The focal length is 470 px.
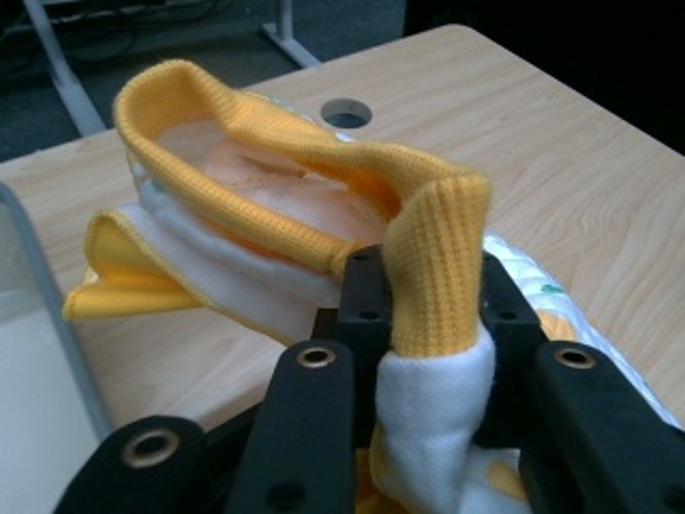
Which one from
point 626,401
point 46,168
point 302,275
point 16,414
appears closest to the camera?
point 626,401

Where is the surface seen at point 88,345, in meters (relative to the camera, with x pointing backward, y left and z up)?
(-0.284, 0.150, -0.053)

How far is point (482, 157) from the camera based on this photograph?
416 millimetres

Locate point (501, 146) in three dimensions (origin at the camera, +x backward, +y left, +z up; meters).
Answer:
(-0.429, -0.151, 0.104)

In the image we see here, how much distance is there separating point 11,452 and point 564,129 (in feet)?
1.62

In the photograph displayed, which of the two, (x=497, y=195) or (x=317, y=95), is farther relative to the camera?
(x=317, y=95)

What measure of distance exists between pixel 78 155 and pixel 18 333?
0.538 feet

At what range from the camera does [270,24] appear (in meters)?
1.78

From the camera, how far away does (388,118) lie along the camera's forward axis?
0.44 metres

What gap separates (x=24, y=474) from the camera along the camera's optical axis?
0.774 ft

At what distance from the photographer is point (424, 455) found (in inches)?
2.92

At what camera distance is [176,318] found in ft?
0.98

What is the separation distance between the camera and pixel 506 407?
8.0 centimetres

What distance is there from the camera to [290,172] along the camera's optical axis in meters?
0.14

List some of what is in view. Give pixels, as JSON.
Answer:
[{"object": "garment", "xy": [240, 202]}]

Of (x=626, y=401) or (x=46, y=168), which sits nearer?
(x=626, y=401)

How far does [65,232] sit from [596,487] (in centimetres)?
36.2

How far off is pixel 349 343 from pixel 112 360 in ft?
0.81
